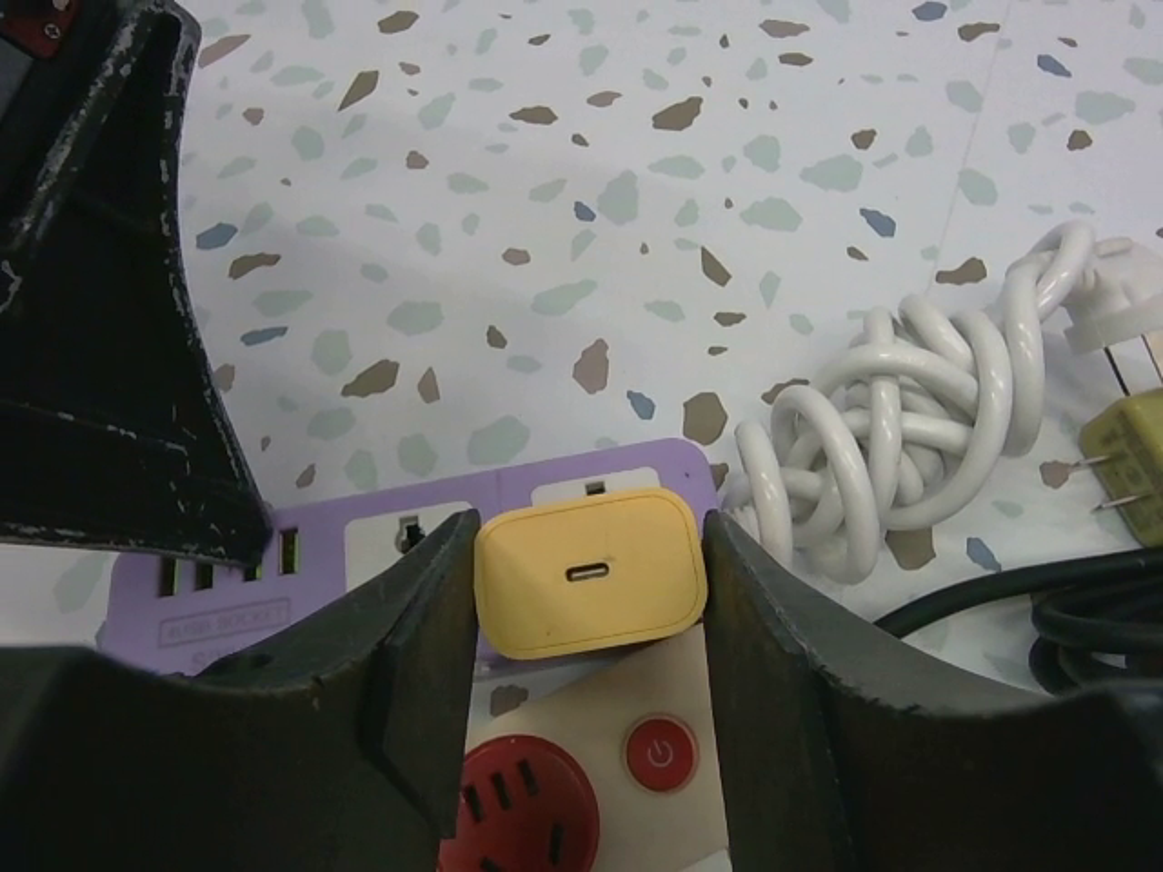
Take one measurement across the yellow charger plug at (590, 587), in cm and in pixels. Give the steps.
Physical size ~ 2.8 cm
Edge pixels: (576, 500), (600, 647)
Apparent size = sqrt((600 - 576)**2 + (647 - 500)**2) = 149 px
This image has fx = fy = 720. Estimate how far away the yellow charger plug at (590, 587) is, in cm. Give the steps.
Depth = focal length * physical size / apparent size = 720 * 2.8 / 149 = 13.5 cm
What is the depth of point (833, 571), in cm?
18.7
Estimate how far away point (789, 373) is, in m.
0.24
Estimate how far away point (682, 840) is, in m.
0.15
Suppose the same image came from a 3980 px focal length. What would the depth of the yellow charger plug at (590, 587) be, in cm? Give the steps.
Depth = focal length * physical size / apparent size = 3980 * 2.8 / 149 = 74.8 cm
